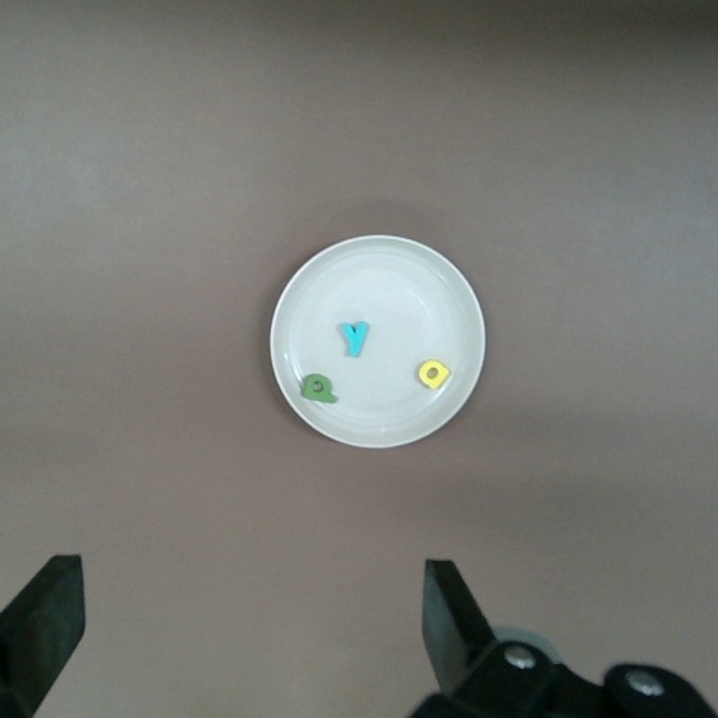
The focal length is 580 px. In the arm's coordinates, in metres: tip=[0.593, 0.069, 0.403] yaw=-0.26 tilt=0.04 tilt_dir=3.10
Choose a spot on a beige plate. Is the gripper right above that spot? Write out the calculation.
Beige plate: at (391, 277)
Where the gripper would land: (298, 372)
Gap right in the picture: about 0.088 m
Gap up in the picture: about 0.089 m
Picture right, in the arm's axes = (cos(yaw), sin(yaw)) = (cos(-0.26), sin(-0.26)) = (0.966, -0.257)
Picture up, in the arm's axes = (-sin(yaw), cos(yaw)) = (0.257, 0.966)
Move = gap right * picture right + gap up * picture up = 0.088 * (0.966, -0.257) + 0.089 * (0.257, 0.966) = (0.108, 0.063) m
New position = tip + move = (0.593, 0.069) + (0.108, 0.063) = (0.701, 0.132) m
Length of the move = sqrt(0.108^2 + 0.063^2) = 0.125 m
Lined up (within 0.02 m)? 0.125 >= 0.02, so no
